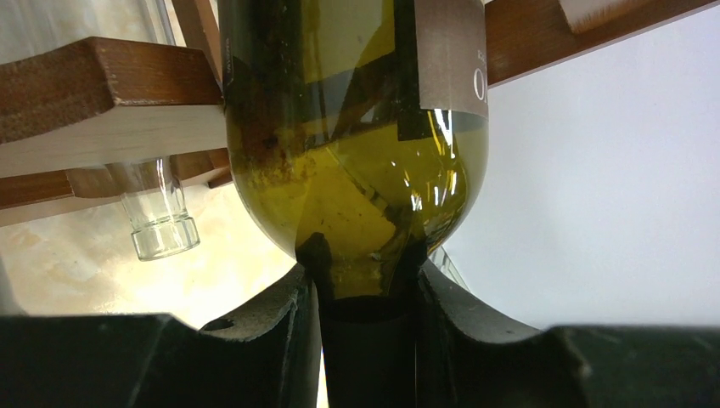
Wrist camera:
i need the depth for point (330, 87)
The depth is 0.081 meters.
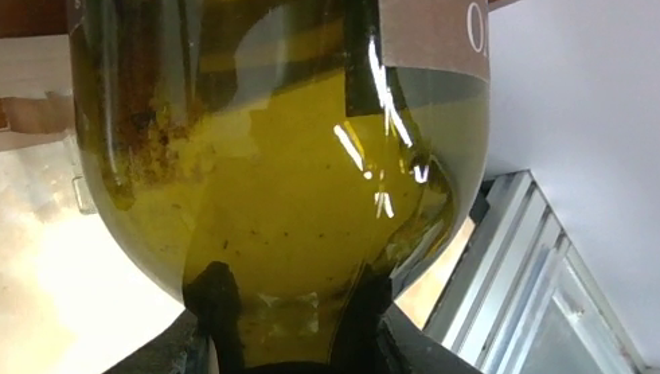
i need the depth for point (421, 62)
The depth is 0.092 meters.
